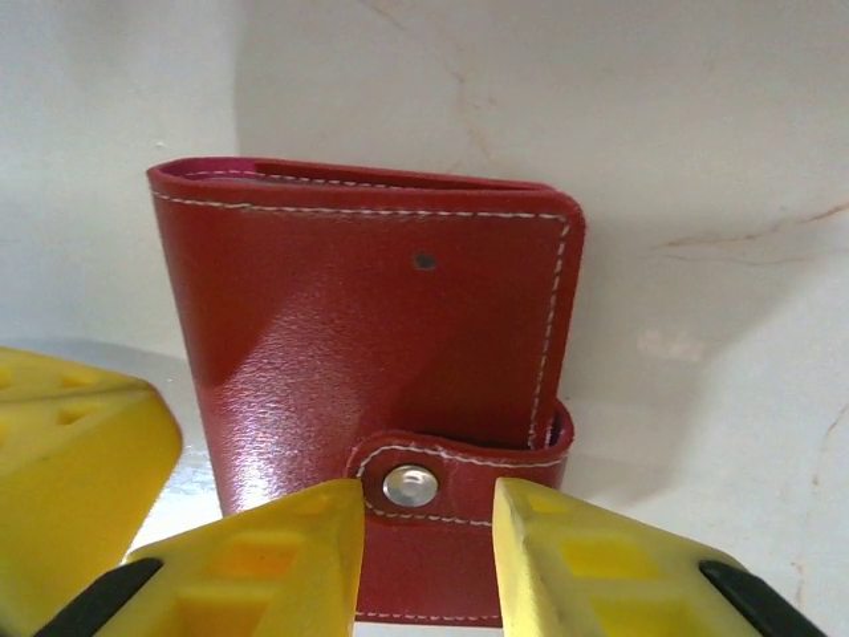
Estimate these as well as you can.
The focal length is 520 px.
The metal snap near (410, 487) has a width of 1.0cm.
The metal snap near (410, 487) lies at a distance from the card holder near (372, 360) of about 2.5cm.
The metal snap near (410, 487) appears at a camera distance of 9.5cm.
